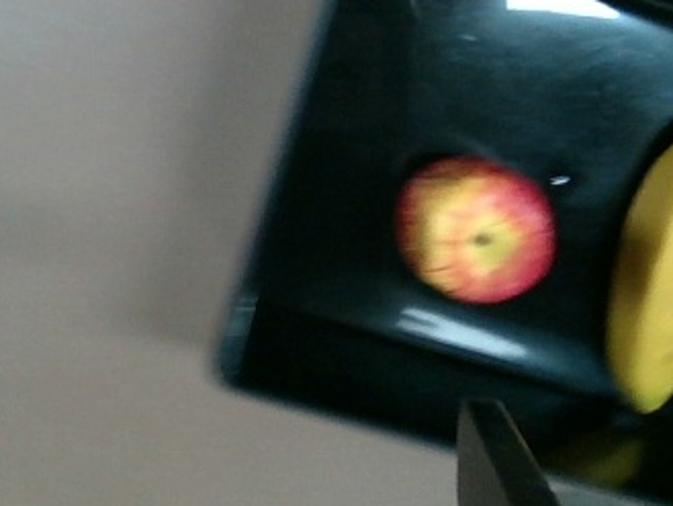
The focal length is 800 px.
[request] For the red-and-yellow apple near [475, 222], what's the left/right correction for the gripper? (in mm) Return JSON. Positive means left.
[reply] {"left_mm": -105}
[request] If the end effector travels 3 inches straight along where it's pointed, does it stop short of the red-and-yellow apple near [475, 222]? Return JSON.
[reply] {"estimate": true}
